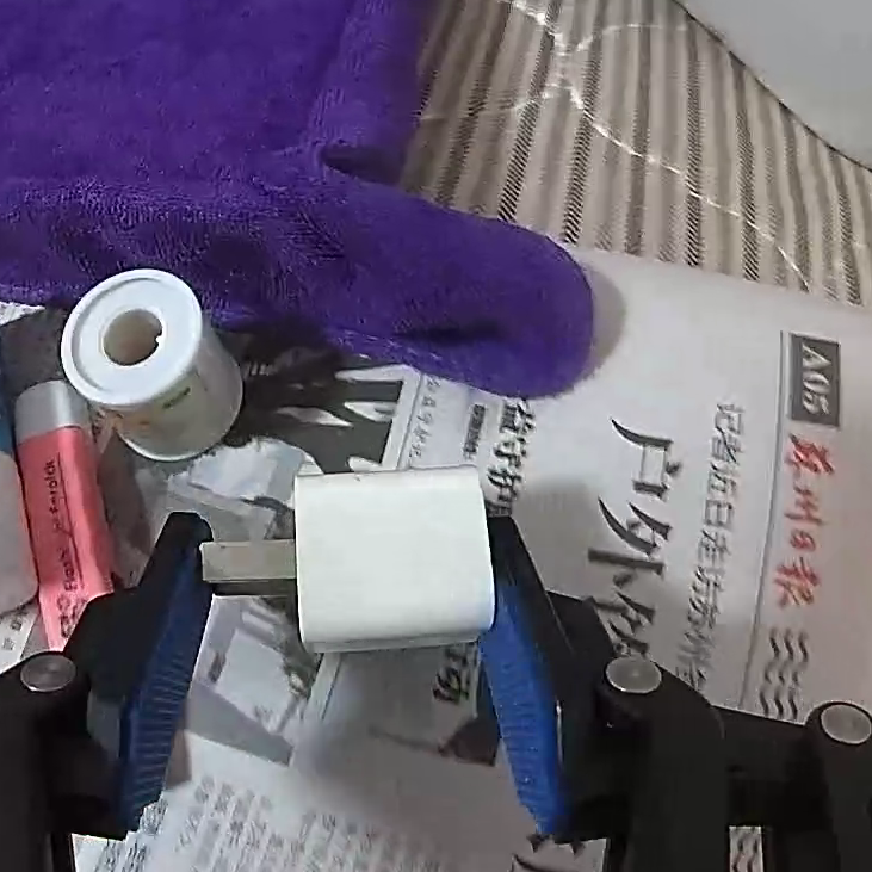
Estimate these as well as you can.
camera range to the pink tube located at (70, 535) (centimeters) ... 13.2
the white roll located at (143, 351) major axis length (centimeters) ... 3.8
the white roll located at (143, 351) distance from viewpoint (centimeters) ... 13.8
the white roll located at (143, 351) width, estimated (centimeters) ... 2.6
